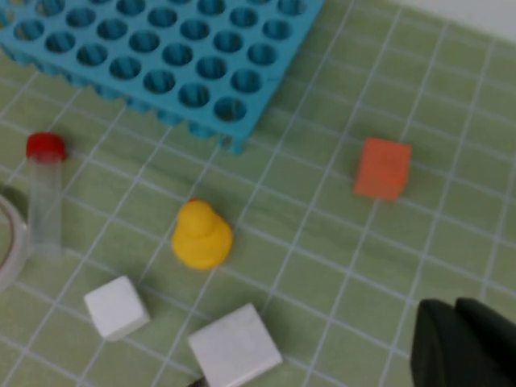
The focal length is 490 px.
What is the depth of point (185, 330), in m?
0.371
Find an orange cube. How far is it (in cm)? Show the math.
Location: (382, 177)
Edges: (377, 198), (389, 140)
Size in pixels = √((389 - 377)² + (198 - 140)²) = 59 px
True size ≈ 5.0 cm
Distance from the camera = focal length · true size / size in pixels = 490 · 5.0 / 59 = 41.5 cm
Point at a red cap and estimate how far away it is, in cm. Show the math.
Location: (42, 144)
Edges: (45, 157), (47, 132)
Size in pixels = √((47 - 45)² + (157 - 132)²) = 25 px
True size ≈ 2.2 cm
Distance from the camera = focal length · true size / size in pixels = 490 · 2.2 / 25 = 43.1 cm
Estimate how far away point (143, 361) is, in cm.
36.2
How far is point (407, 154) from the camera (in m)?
0.402
